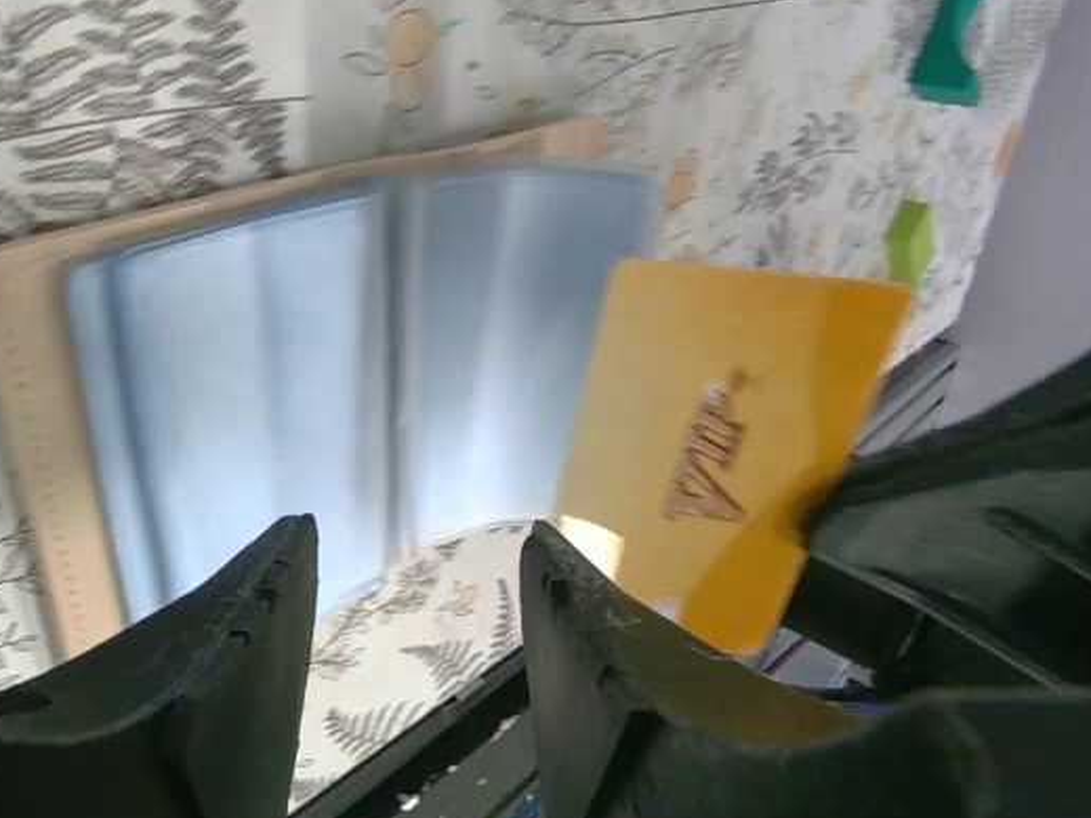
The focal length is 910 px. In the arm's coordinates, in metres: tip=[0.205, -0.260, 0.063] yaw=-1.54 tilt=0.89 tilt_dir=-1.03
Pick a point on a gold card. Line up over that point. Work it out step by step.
Gold card: at (740, 350)
Spot straight below the gripper: (249, 446)
Error right in the image ≈ 0.062 m
Error up in the image ≈ 0.021 m
Image right, in the arm's axes = (cos(yaw), sin(yaw)) = (cos(-1.54), sin(-1.54)) = (0.031, -1.000)
Image up, in the arm's axes = (-sin(yaw), cos(yaw)) = (1.000, 0.031)
Move = error right * image right + error up * image up = 0.062 * (0.031, -1.000) + 0.021 * (1.000, 0.031) = (0.023, -0.061) m
Goal = tip + move = (0.205, -0.260) + (0.023, -0.061) = (0.228, -0.321) m
Distance to move = sqrt(0.023^2 + (-0.061)^2) = 0.065 m
Lined up already (within 0.02 m)? 0.065 >= 0.02, so no
